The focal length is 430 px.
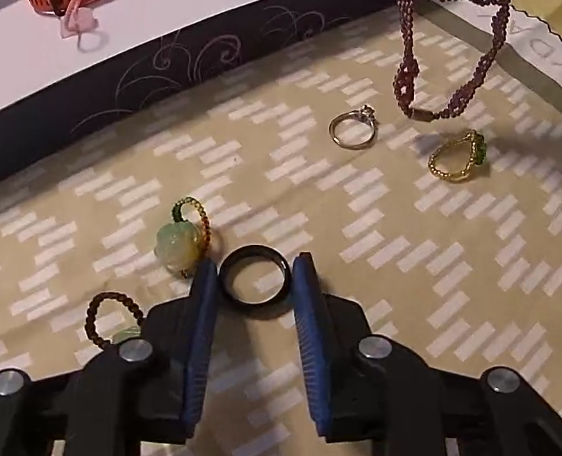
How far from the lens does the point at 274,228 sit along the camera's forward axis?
14.5cm

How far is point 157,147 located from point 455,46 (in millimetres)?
161

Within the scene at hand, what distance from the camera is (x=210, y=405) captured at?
0.373ft

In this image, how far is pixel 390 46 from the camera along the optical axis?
0.653 feet

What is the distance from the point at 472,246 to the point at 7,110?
0.576 ft

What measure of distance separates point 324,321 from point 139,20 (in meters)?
0.199

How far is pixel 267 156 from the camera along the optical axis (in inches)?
6.34

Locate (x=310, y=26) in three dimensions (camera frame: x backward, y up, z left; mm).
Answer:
(-194, 99, -16)

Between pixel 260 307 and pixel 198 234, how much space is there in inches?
1.18

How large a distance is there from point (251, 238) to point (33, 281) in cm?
7.8

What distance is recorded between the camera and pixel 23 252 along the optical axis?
0.448 feet

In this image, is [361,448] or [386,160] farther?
[386,160]

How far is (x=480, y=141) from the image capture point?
156mm

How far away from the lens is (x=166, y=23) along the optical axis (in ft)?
0.681

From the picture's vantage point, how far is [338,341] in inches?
3.53

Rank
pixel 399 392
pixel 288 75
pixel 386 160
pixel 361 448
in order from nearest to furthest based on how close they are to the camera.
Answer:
pixel 399 392, pixel 361 448, pixel 386 160, pixel 288 75

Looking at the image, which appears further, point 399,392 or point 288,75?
point 288,75

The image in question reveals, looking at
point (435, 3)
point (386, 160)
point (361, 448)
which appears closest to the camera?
point (361, 448)

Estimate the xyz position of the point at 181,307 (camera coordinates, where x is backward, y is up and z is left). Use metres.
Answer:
(-0.100, -0.020, 0.023)

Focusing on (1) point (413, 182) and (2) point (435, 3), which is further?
(2) point (435, 3)

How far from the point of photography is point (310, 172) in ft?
0.515

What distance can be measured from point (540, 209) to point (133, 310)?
5.97 inches

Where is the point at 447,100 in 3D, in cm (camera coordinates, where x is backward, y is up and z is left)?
(-17.8, 5.5, -7.7)
